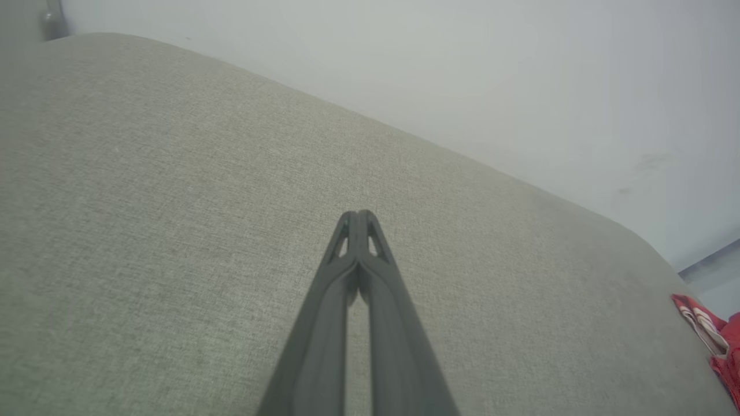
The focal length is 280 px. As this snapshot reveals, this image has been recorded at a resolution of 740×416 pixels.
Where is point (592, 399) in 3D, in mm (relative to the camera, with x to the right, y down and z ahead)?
(190, 172, 227)

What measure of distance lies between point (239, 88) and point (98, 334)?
0.31 metres

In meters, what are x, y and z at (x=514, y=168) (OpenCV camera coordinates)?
(0.371, -0.074, 0.715)

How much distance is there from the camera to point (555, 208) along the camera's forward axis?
0.46 metres

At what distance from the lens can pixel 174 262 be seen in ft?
0.58

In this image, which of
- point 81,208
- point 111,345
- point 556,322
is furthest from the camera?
point 556,322

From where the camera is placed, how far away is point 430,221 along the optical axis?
0.30 metres

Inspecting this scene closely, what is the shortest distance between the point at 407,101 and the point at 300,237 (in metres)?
0.49

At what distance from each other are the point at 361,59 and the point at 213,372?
22.68 inches

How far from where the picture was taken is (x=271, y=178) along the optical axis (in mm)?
259

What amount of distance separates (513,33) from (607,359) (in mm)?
543

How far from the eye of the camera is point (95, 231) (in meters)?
0.17

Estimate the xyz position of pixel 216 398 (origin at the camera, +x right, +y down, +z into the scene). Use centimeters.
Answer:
(-7.9, 10.5, 14.2)

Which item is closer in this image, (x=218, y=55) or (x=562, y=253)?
(x=562, y=253)

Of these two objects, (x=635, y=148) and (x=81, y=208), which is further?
(x=635, y=148)

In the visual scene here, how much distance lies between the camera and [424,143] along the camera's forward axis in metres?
0.45

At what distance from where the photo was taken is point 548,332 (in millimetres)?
255

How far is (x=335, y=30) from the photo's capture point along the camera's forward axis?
54.9cm

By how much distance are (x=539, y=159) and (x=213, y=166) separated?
28.43 inches

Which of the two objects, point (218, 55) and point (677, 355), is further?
point (218, 55)

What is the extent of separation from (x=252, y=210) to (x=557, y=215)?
0.44 m

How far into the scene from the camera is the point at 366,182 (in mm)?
308

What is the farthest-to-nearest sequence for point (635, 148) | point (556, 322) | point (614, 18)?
point (635, 148), point (614, 18), point (556, 322)
